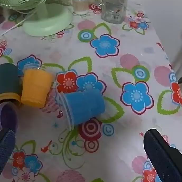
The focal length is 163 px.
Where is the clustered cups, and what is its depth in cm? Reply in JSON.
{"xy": [33, 89], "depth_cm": 32.7}
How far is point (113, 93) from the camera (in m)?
0.368
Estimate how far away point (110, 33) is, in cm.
47.4
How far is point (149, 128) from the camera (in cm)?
31.9
